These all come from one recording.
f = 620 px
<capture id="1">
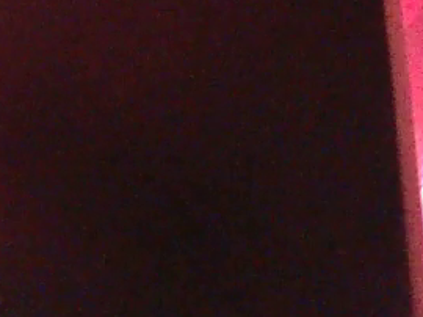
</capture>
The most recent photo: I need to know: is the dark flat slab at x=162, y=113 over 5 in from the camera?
No
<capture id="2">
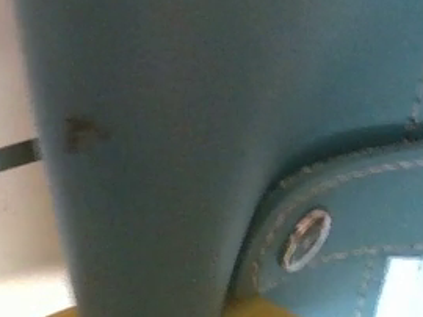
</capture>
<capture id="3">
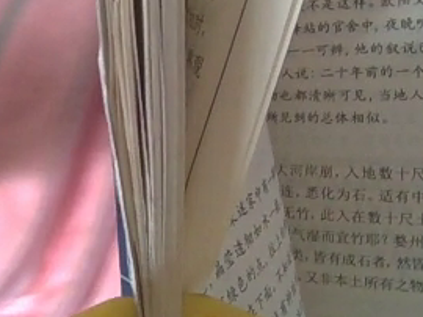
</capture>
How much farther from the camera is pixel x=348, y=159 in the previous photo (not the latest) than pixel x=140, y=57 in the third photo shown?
0.9 in
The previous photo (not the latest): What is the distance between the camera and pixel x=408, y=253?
4.3 in
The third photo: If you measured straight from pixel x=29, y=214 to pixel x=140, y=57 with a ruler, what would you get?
9.4 in
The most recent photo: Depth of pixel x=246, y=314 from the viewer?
3.4 in
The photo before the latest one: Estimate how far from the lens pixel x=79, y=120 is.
2.7 in
